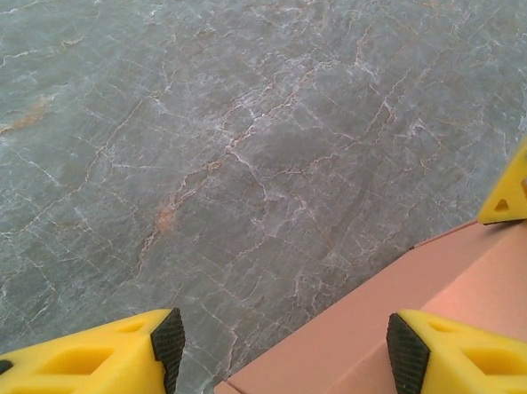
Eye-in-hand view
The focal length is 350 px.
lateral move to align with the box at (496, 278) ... Right: 2.7 inches.
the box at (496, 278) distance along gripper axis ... 0.8 inches.
